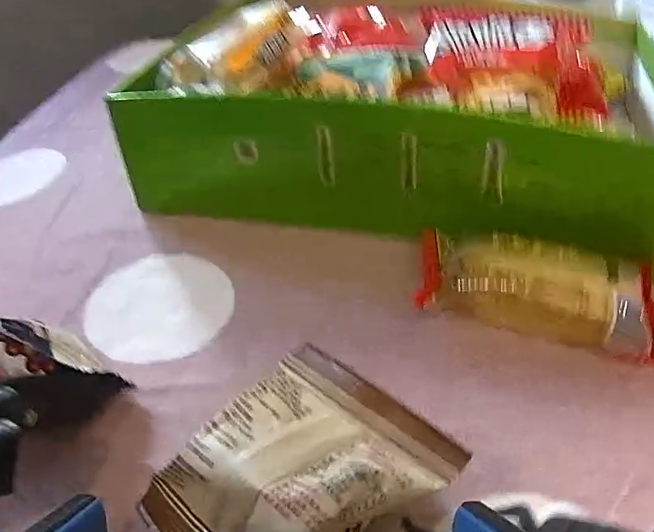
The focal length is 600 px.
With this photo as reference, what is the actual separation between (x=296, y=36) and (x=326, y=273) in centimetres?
13.3

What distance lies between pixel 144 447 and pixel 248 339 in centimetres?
6.0

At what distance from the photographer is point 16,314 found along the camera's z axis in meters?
0.257

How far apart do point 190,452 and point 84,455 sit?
2.05 inches

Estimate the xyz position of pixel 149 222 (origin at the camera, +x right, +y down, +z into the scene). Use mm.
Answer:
(-91, -24, 302)

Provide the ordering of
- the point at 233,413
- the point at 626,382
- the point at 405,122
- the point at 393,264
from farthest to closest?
the point at 393,264, the point at 405,122, the point at 626,382, the point at 233,413

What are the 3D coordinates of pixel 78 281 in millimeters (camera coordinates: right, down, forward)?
(-119, 5, 272)

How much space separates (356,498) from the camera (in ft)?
0.504

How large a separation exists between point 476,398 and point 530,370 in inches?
1.01

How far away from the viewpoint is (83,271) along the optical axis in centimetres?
27.7

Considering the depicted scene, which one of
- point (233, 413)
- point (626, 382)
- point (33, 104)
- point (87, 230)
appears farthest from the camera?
point (33, 104)

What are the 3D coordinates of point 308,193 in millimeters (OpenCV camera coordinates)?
(-8, -33, 273)

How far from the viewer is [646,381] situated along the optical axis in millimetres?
204

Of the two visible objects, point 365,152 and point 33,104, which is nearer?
point 365,152

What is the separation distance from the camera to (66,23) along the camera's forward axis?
0.639 meters

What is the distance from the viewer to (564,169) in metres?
0.226

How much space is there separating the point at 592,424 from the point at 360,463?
0.090 meters

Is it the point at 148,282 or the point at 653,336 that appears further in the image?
the point at 148,282

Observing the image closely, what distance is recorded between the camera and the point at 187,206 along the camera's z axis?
0.298 metres

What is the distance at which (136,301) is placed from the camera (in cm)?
25.6

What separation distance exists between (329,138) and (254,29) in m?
0.080

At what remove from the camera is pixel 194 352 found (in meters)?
0.231

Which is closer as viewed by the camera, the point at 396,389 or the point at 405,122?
the point at 396,389
